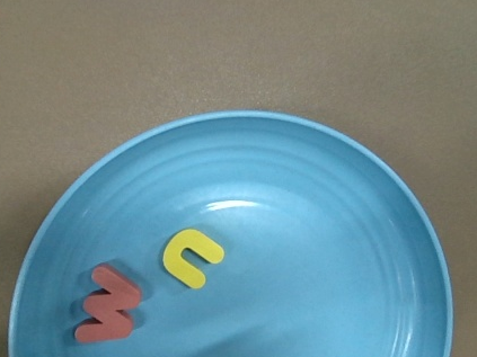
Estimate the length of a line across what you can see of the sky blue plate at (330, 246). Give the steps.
Physical size ≈ 19.1 cm
Edge pixels: (14, 296), (451, 296)
Size in pixels = 451 − 14 = 437 px
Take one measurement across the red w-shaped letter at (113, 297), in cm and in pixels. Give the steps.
Physical size ≈ 3.1 cm
Edge pixels: (101, 340), (120, 274)
Size in pixels = √((120 − 101)² + (340 − 274)²) = 69 px
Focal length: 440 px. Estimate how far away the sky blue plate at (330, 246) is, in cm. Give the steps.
Distance from the camera = focal length × physical size / size in pixels = 440 × 19.1 / 437 = 19.2 cm
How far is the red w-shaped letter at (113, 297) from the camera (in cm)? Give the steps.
Distance from the camera = focal length × physical size / size in pixels = 440 × 3.1 / 69 = 19.8 cm
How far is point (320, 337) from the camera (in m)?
0.216
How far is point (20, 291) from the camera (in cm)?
17.4
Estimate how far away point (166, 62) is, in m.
0.201
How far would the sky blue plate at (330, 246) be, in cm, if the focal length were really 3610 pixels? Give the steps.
Distance from the camera = focal length × physical size / size in pixels = 3610 × 19.1 / 437 = 157.8 cm
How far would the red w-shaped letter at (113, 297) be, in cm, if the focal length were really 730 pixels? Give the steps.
Distance from the camera = focal length × physical size / size in pixels = 730 × 3.1 / 69 = 32.8 cm
